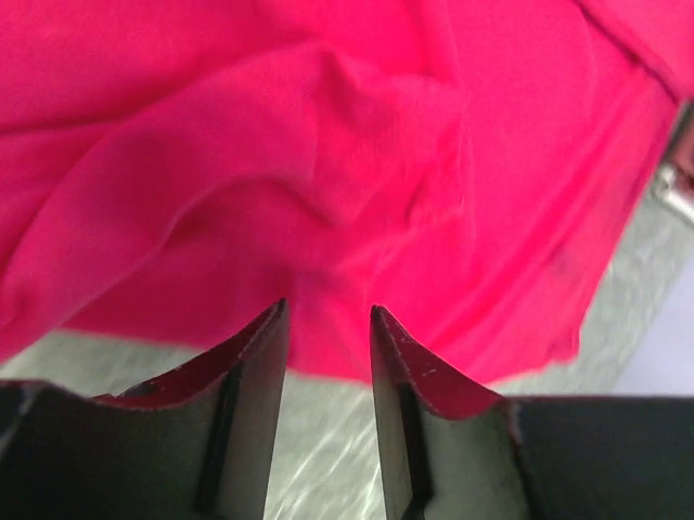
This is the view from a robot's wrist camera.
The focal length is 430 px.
<question>Estimate the camera's range to point x=231, y=382. (Unit: cm)</question>
<answer>Approximately 8.0cm.</answer>
<question>Next, the distance between point x=200, y=172 and point x=231, y=382. (Unit: cm)</question>
<answer>Approximately 8.7cm.</answer>
<question>Work out how far point x=544, y=336 is from the camera's viewpoint. (Unit: cm)</question>
<answer>Approximately 39.6cm.</answer>
